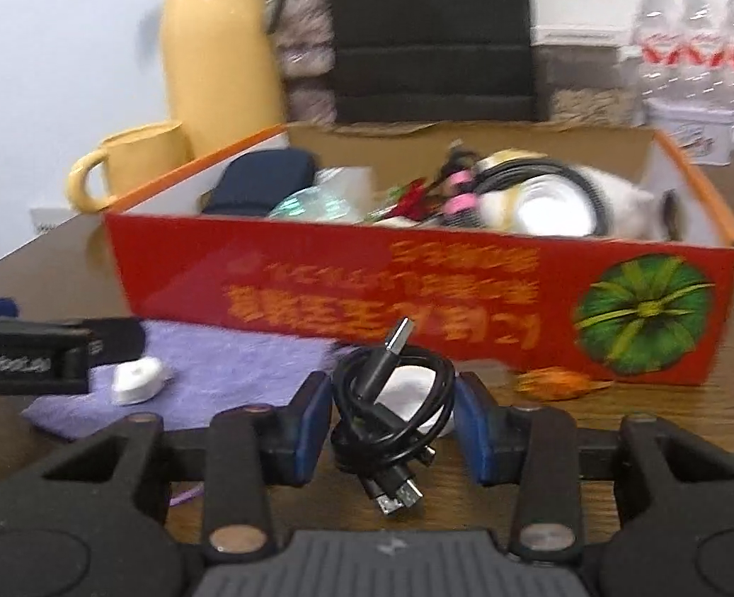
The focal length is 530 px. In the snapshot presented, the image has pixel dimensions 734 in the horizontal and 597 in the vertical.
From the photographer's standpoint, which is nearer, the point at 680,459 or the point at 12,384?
the point at 680,459

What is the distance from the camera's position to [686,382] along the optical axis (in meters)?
0.203

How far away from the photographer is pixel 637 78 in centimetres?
54.8

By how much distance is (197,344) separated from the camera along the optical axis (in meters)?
0.270

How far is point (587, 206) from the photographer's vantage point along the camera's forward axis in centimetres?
25.7

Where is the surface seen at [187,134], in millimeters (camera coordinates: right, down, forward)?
(-202, -179, 545)

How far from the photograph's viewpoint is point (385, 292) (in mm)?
232

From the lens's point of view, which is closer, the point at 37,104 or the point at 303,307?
the point at 303,307

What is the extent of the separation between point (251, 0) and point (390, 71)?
0.194 meters

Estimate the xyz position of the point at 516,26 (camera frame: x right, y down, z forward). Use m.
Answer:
(0.167, -0.305, 0.522)

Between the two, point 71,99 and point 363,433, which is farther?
point 71,99

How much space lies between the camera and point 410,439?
13.5 centimetres

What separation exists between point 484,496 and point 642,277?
0.103 metres

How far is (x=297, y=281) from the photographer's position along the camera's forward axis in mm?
245

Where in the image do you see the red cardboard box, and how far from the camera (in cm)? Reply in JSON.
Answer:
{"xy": [419, 302], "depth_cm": 22.9}

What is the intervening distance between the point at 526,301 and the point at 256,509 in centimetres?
16.8

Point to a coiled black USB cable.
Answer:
[393,406]

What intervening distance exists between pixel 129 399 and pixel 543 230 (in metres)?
0.217

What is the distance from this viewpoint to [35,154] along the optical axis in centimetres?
107.9
